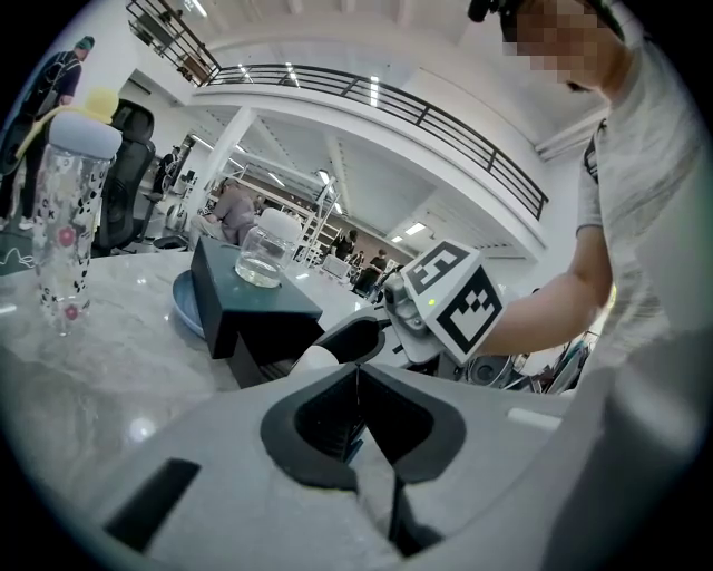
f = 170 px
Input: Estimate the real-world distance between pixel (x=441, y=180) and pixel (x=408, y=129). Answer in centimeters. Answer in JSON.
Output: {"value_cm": 82}
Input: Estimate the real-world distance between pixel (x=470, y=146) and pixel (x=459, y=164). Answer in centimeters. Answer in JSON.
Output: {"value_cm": 79}
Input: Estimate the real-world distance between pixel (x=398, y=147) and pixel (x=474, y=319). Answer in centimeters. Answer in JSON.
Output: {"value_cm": 253}
